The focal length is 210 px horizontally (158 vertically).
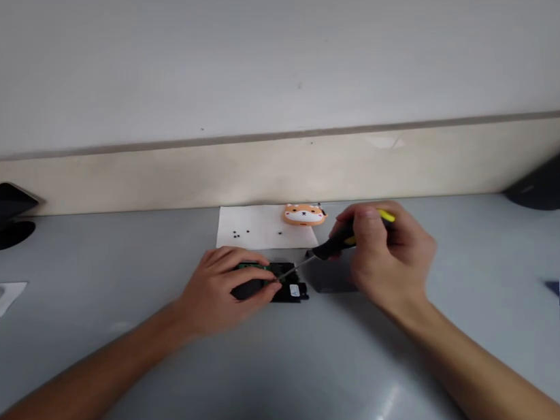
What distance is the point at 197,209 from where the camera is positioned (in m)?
0.424

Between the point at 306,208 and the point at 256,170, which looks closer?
the point at 256,170

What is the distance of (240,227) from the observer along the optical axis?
0.386m

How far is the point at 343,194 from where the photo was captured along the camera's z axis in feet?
1.432

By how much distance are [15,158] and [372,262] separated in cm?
53.9

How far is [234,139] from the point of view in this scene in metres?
0.302

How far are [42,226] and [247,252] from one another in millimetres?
470

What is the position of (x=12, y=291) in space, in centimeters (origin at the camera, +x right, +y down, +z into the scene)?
(-42.0, 17.7, 25.3)

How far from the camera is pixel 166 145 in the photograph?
28.9cm

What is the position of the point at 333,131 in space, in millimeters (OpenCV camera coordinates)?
(74, -151, 333)

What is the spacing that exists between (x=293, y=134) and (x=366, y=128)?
4.19 inches

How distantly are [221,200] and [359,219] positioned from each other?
10.92 inches

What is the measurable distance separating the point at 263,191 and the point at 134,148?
0.239m

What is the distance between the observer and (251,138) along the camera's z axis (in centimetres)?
30.5

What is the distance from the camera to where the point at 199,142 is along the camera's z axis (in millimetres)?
293

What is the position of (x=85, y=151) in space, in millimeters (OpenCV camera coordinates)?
(-306, -123, 269)

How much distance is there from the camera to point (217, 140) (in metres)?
0.297

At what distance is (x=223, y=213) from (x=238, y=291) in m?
0.204

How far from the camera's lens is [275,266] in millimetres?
330
